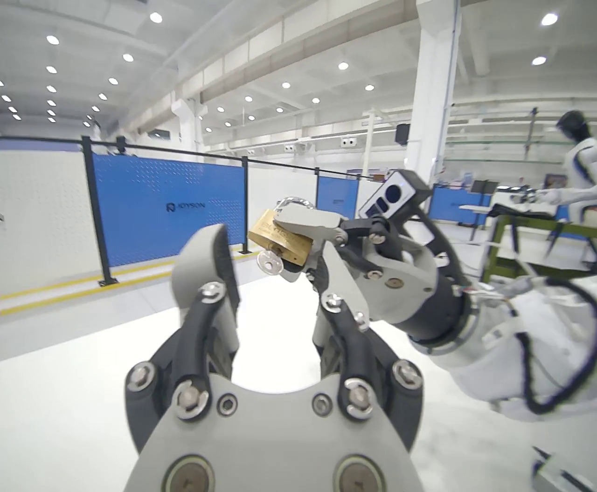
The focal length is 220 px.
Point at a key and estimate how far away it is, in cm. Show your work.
Pixel: (270, 264)
Endpoints: (258, 255), (281, 272)
Apparent span = √((281 − 258)² + (272 − 255)²) = 29 px
True span ≈ 2.1 cm
Distance from the camera = focal length × true span / apparent span = 220 × 2.1 / 29 = 15.9 cm
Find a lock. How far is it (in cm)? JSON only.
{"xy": [280, 237], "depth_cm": 16.0}
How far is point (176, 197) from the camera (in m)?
2.085
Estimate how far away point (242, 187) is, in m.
2.606
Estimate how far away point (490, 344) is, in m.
0.149
